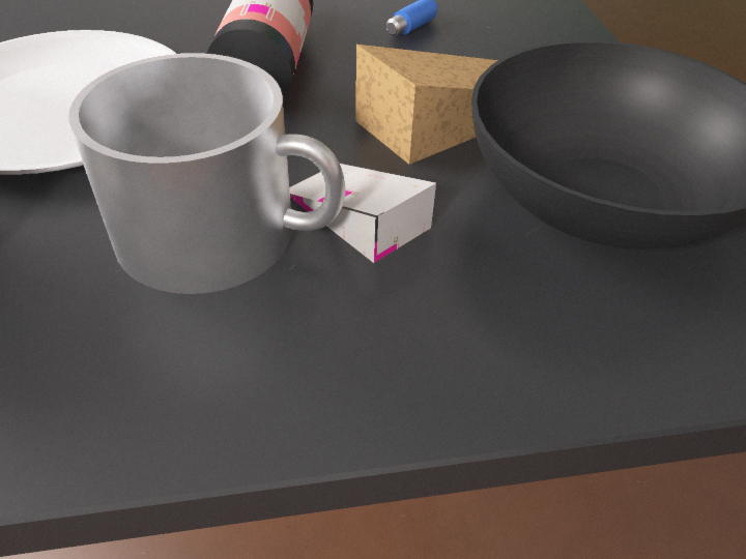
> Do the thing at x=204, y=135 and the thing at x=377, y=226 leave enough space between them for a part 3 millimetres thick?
yes
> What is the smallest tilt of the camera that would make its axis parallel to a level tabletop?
about 45°
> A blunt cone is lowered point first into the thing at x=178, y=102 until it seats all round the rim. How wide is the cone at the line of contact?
about 89 millimetres
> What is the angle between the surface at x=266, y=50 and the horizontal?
about 90°
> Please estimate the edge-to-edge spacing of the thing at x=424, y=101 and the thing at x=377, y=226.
about 33 millimetres
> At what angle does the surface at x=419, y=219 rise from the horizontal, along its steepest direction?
about 90°
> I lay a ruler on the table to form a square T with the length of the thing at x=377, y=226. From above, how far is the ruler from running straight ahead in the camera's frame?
about 48°
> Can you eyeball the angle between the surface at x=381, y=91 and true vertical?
about 0°
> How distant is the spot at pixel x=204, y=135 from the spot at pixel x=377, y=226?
about 119 millimetres
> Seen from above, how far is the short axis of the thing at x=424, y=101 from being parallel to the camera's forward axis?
about 35°
